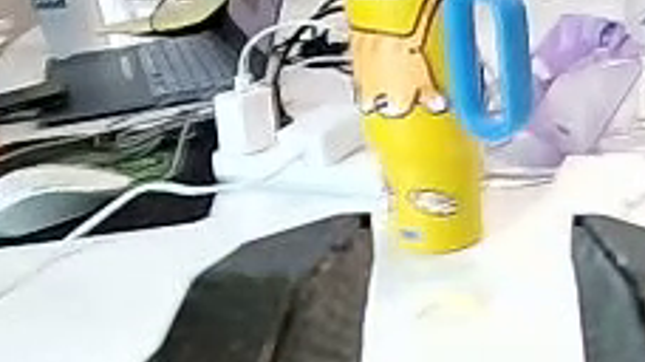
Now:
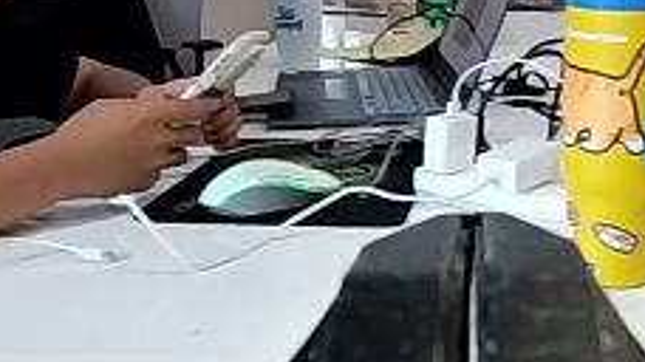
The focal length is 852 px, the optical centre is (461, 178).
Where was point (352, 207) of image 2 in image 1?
[146, 208]
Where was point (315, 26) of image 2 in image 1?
[84, 2]
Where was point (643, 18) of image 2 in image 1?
out of view
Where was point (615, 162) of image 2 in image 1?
[418, 124]
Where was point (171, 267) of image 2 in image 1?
out of view
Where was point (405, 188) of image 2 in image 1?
[206, 176]
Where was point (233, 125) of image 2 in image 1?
out of view
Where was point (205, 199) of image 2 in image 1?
out of view
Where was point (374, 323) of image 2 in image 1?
on the gripper
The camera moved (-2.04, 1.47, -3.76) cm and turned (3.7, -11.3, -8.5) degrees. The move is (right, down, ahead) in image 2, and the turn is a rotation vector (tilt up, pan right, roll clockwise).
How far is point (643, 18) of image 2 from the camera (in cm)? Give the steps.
Match in image 1: out of view, so can't triangulate
Depth ≈ 54.2 cm
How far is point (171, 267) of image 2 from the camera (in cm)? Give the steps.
Match in image 1: out of view, so can't triangulate
Depth ≈ 64.2 cm
